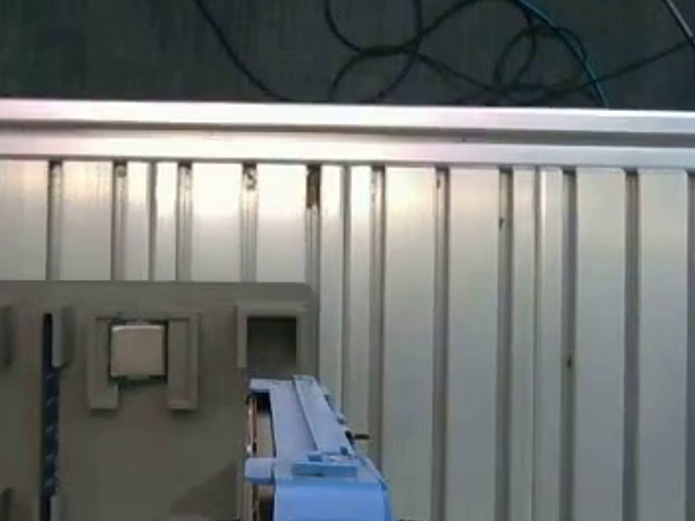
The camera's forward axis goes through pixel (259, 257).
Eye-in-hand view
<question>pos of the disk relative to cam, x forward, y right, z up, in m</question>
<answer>[0.130, 0.009, -0.039]</answer>
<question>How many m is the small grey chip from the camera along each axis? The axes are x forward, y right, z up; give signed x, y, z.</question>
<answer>[0.464, -0.074, -0.057]</answer>
